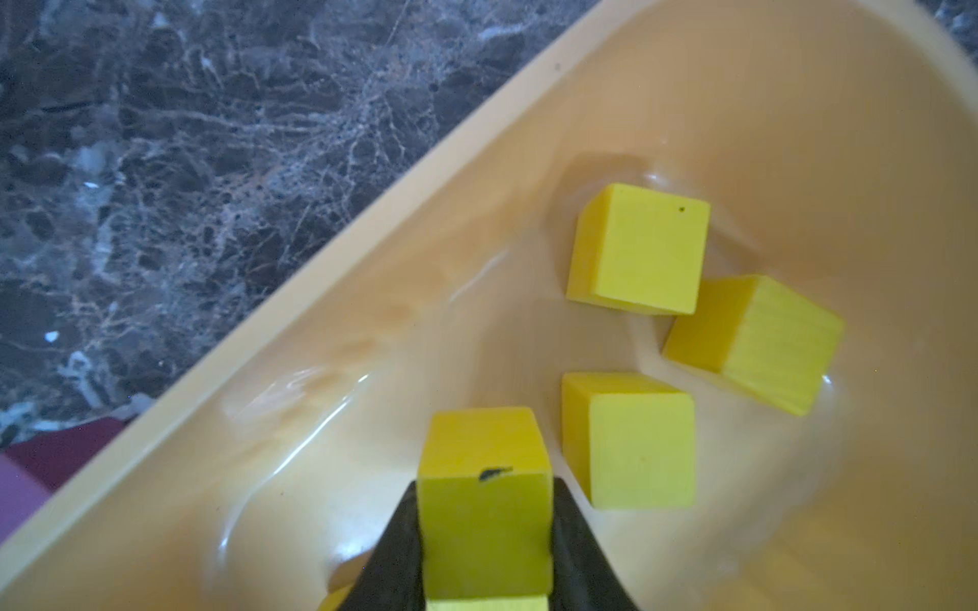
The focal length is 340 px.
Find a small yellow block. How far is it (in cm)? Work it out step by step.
Location: (759, 338)
Endpoints: (732, 386), (782, 284)
Size in pixels = √((782 − 732)² + (386 − 284)²) = 114 px
Actual size ≈ 3.0 cm
Depth = focal length × actual size ÷ size in pixels = 340 × 3.0 ÷ 114 = 8.9 cm
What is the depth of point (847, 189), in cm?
8.6
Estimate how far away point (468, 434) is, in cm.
8.9
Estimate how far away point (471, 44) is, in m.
0.126
